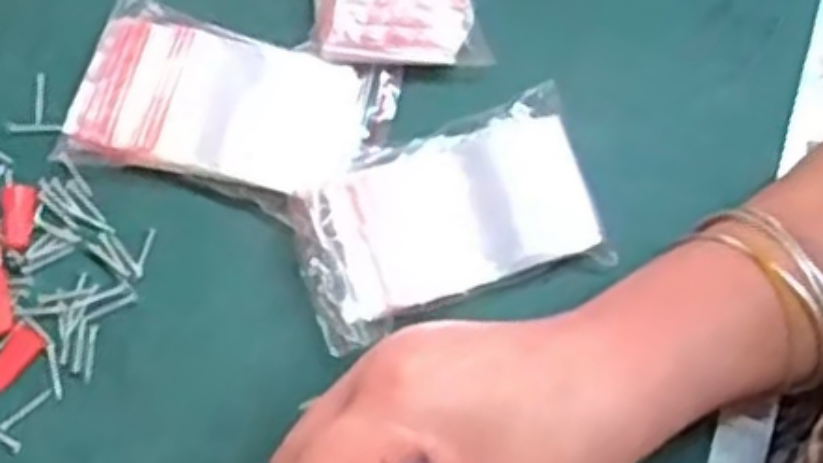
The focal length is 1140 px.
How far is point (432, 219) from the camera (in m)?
0.404
